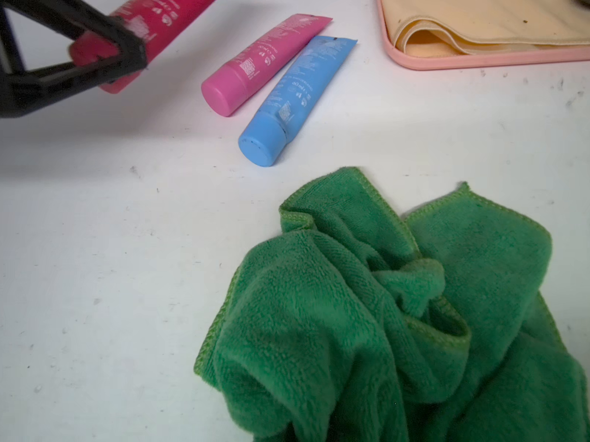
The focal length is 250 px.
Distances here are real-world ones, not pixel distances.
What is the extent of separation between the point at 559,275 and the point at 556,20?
0.220 metres

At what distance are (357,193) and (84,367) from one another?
18.7 centimetres

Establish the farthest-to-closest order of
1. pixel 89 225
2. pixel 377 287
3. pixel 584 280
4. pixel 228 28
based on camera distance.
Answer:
pixel 228 28 > pixel 89 225 > pixel 584 280 > pixel 377 287

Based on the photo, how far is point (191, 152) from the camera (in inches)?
7.86

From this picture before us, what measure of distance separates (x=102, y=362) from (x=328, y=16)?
1.059ft

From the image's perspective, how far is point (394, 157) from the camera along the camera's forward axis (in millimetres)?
175

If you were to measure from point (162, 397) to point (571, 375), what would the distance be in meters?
0.188

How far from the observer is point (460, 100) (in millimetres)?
189

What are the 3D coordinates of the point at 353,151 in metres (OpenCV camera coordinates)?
(0.044, -0.049, 0.182)

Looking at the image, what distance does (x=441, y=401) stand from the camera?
0.332ft

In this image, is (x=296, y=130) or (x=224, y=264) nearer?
(x=224, y=264)

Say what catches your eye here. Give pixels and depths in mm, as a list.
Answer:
- bunched green cloth (396,306): 102 mm

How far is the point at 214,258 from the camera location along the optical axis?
164 mm

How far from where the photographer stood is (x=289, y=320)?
8.3cm

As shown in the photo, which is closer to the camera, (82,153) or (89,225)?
(89,225)

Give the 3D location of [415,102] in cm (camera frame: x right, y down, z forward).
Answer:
(9.7, -8.9, 19.3)

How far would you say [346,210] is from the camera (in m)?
0.160

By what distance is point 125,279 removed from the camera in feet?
0.546
